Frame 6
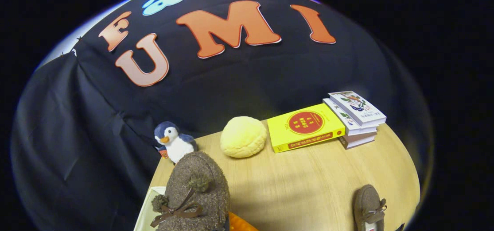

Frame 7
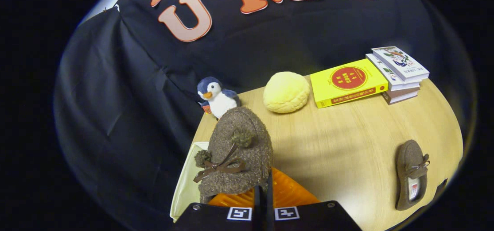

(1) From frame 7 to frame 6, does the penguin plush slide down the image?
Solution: Yes.
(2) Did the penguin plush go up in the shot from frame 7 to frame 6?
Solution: No.
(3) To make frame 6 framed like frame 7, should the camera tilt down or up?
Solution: Down.
